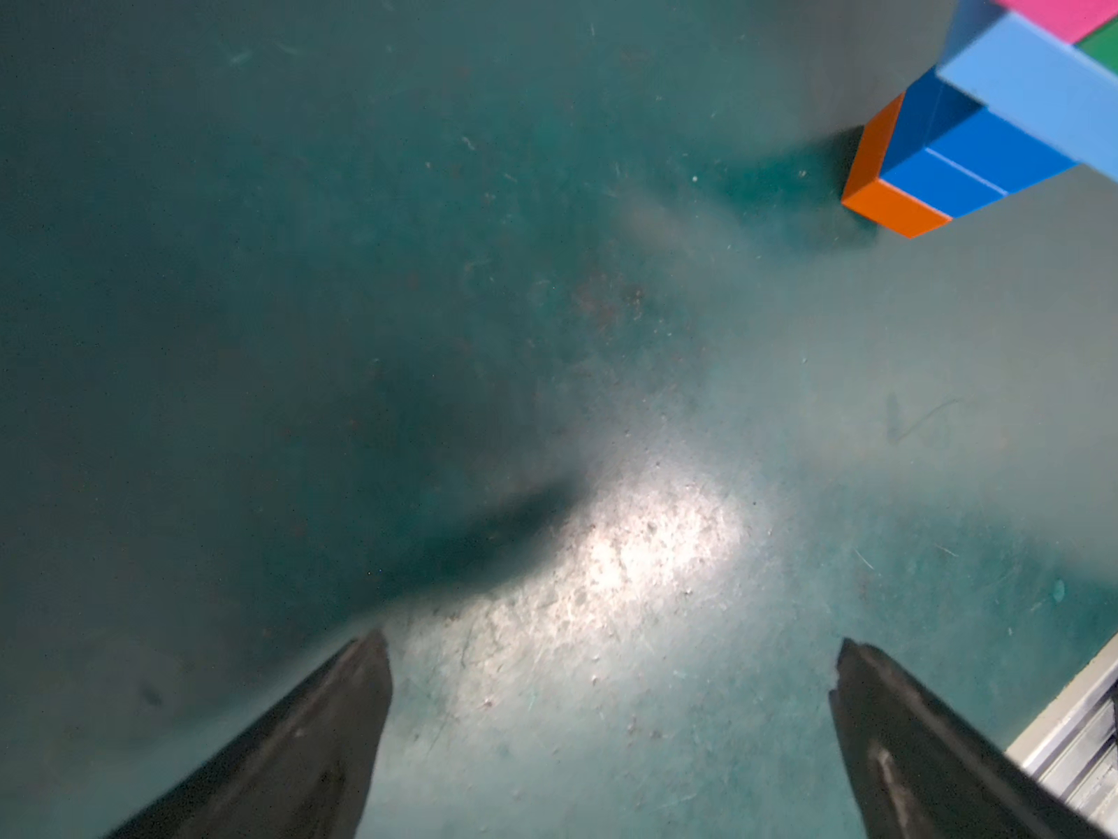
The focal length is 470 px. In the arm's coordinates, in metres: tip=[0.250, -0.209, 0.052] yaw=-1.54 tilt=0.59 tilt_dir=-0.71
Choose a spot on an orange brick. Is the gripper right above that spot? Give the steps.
Orange brick: pixel (874, 199)
Spot straight below the gripper: (555, 593)
Error right in the image ≈ 0.107 m
Error up in the image ≈ 0.113 m
Image right, in the arm's axes = (cos(yaw), sin(yaw)) = (cos(-1.54), sin(-1.54)) = (0.031, -1.000)
Image up, in the arm's axes = (-sin(yaw), cos(yaw)) = (1.000, 0.031)
Move = error right · image right + error up · image up = 0.107 · (0.031, -1.000) + 0.113 · (1.000, 0.031) = (0.116, -0.103) m
New position = tip + move = (0.250, -0.209) + (0.116, -0.103) = (0.366, -0.312) m
Distance to move = √(0.116² + (-0.103)²) = 0.155 m
Lined up (within 0.02 m)? 0.155 ≥ 0.02, so no
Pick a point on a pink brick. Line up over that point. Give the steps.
Pink brick: pixel (1065, 27)
Spot straight below the gripper: (555, 593)
Error right in the image ≈ 0.071 m
Error up in the image ≈ 0.114 m
Image right, in the arm's axes = (cos(yaw), sin(yaw)) = (cos(-1.54), sin(-1.54)) = (0.031, -1.000)
Image up, in the arm's axes = (-sin(yaw), cos(yaw)) = (1.000, 0.031)
Move = error right · image right + error up · image up = 0.071 · (0.031, -1.000) + 0.114 · (1.000, 0.031) = (0.116, -0.067) m
New position = tip + move = (0.250, -0.209) + (0.116, -0.067) = (0.366, -0.276) m
Distance to move = √(0.116² + (-0.067)²) = 0.134 m
Lined up already (within 0.02 m)? 0.134 ≥ 0.02, so no
